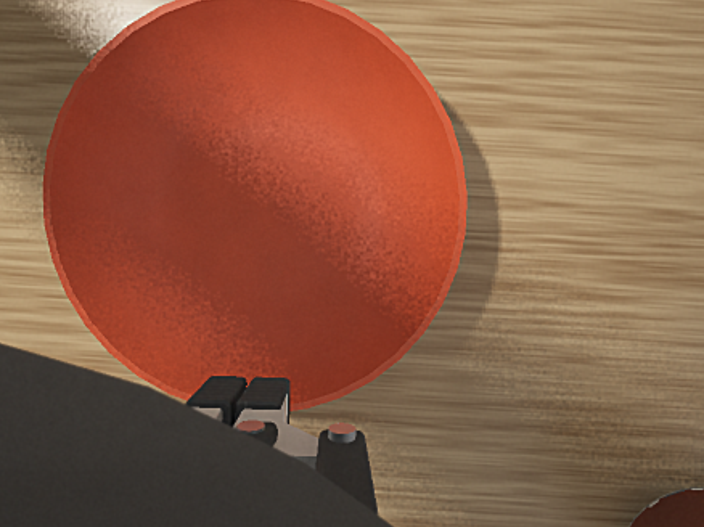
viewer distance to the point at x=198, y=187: 22.5 centimeters
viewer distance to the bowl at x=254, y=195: 22.5 centimeters
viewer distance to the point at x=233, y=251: 22.8 centimeters
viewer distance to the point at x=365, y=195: 22.5 centimeters
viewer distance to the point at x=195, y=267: 22.9 centimeters
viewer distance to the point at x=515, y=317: 23.5 centimeters
